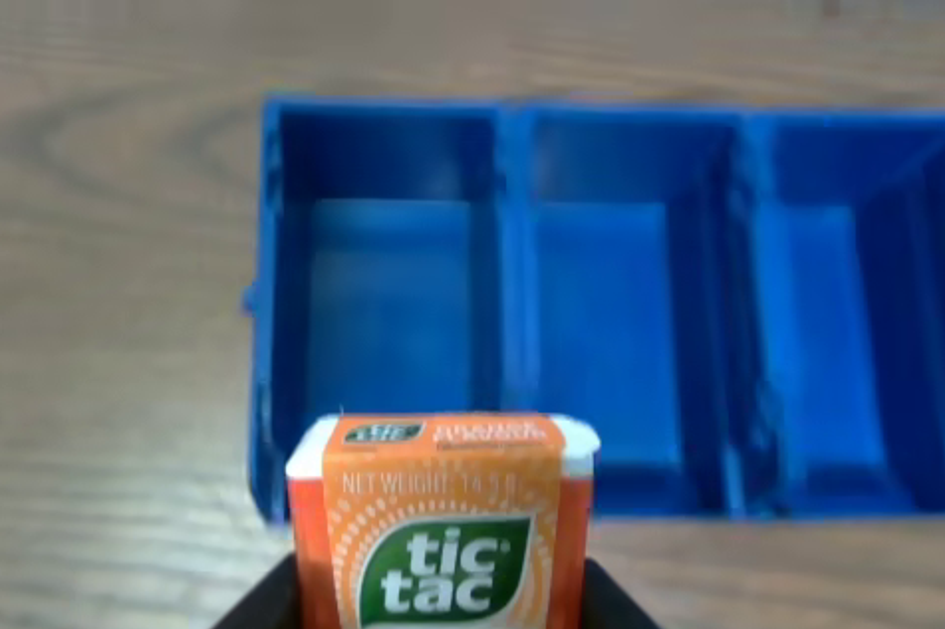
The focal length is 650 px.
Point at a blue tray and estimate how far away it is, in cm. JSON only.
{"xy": [713, 280], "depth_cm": 28.5}
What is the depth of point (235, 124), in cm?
33.9
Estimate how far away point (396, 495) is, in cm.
7.1
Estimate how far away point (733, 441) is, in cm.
27.0
